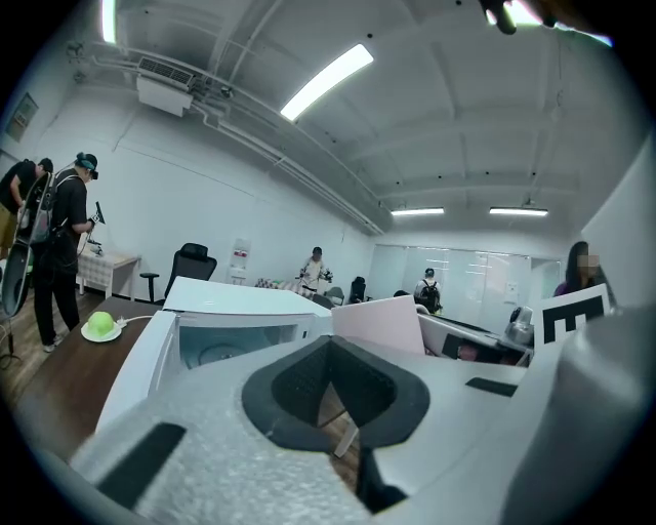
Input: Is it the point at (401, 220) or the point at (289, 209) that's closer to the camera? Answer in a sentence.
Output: Checking the point at (401, 220) against the point at (289, 209), the one with less depth is the point at (289, 209).
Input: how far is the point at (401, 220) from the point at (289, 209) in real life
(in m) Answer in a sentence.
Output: The actual distance between the point at (289, 209) and the point at (401, 220) is close to 3.42 m.
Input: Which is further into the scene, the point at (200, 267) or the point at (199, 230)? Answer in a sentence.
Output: Of the point at (200, 267) and the point at (199, 230), the one sitting further away is the point at (199, 230).
